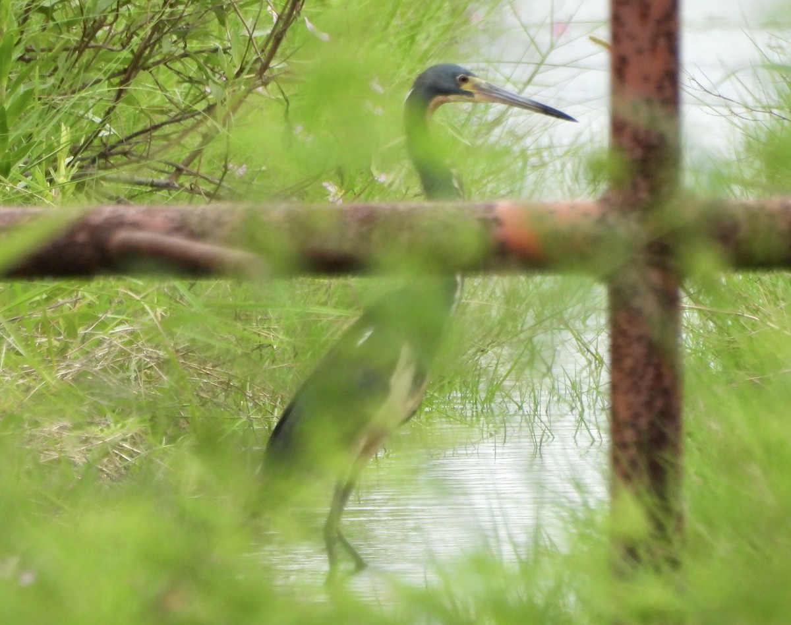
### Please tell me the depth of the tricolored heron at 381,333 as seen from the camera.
5.2 feet.

